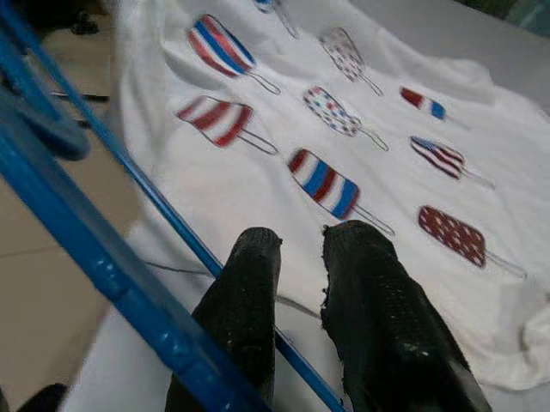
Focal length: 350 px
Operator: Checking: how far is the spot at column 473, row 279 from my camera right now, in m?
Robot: 0.206 meters
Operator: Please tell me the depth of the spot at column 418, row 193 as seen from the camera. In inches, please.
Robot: 9.7 inches
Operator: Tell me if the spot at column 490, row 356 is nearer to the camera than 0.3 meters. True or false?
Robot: True
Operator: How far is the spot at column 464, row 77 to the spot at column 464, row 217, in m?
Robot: 0.271 meters
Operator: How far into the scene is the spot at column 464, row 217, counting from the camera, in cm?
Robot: 24.6 centimeters
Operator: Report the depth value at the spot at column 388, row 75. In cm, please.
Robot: 35.6 centimeters
